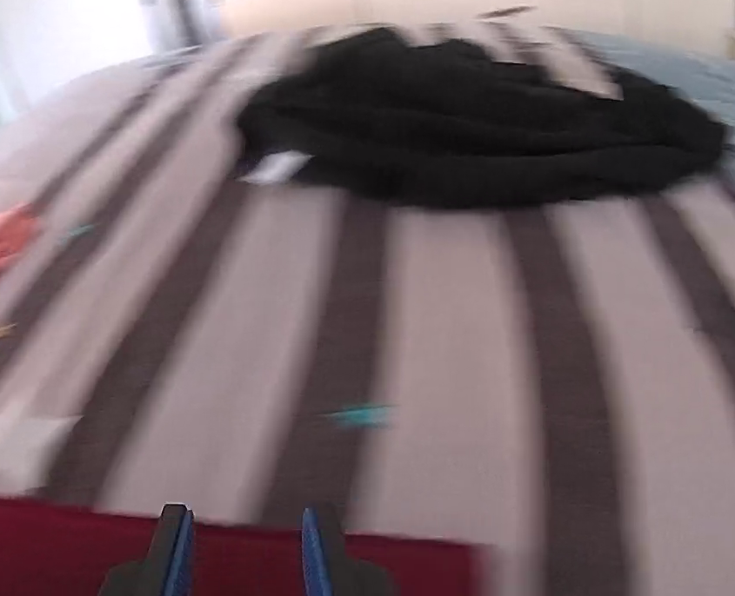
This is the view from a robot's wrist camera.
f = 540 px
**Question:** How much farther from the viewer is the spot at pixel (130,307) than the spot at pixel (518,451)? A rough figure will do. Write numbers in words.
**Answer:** Three inches

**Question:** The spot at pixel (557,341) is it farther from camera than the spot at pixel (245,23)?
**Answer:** Nope

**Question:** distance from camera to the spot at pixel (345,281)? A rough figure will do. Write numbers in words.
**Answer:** Eleven inches

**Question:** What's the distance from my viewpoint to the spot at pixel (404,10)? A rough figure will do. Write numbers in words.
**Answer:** Fifty-three inches

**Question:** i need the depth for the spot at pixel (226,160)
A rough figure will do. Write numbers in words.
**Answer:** Seventeen inches

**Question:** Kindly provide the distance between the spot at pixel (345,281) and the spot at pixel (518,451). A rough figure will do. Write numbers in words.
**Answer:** Five inches

